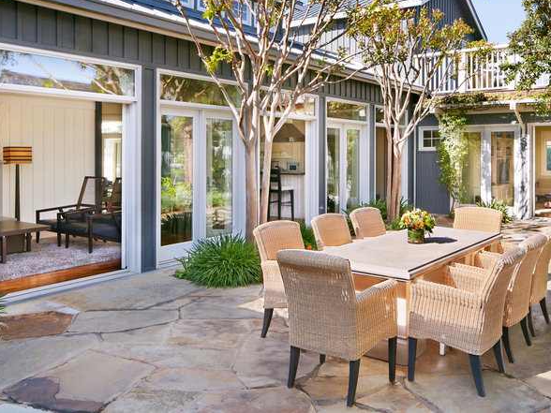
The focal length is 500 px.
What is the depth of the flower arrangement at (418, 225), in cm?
438.3
